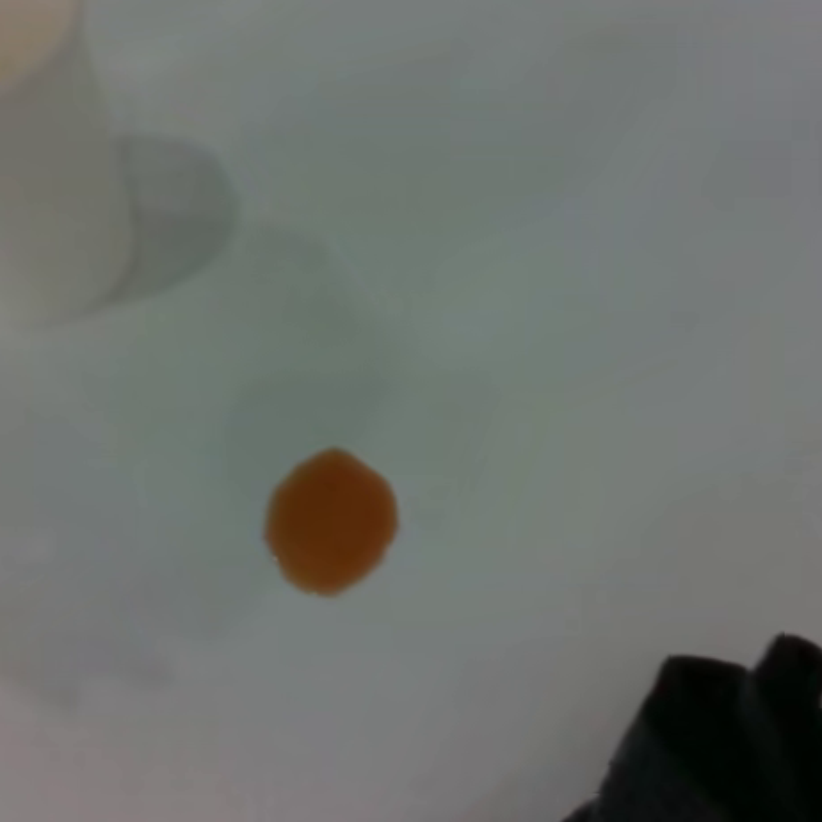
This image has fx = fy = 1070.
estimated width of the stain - 0.034 metres
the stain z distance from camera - 0.262 metres
